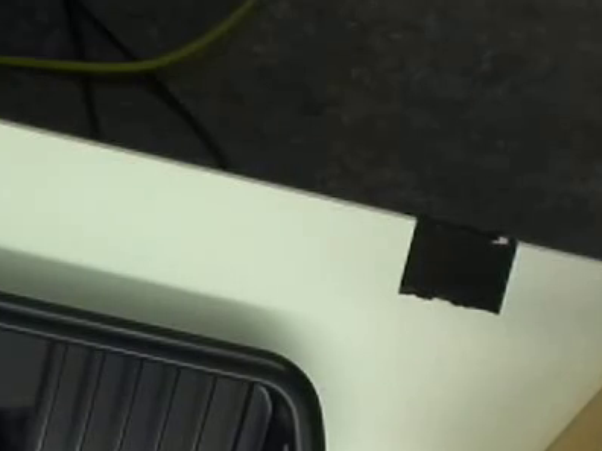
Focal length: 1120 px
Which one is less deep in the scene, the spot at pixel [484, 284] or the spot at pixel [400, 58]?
the spot at pixel [484, 284]
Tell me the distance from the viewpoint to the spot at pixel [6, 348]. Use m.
around 0.476 meters
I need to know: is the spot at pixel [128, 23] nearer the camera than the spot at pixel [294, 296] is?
no
